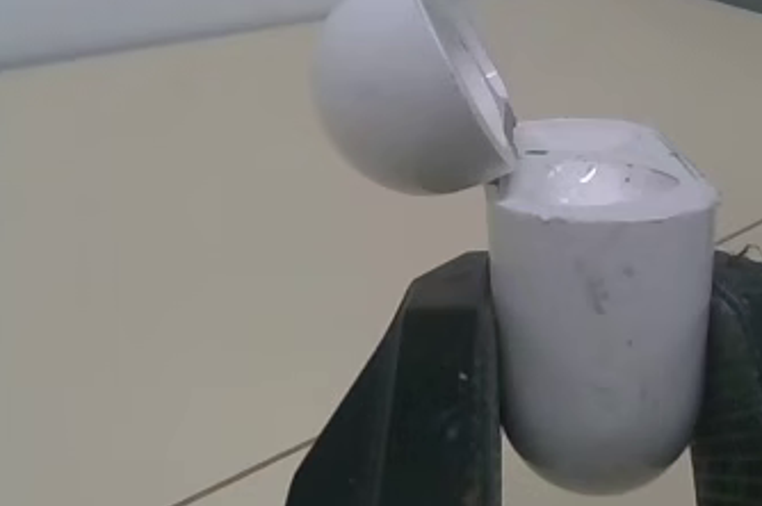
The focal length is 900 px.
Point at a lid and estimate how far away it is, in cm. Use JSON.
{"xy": [414, 108], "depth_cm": 7.4}
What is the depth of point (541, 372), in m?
0.08
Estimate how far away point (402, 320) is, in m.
0.08
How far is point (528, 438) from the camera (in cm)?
8.1
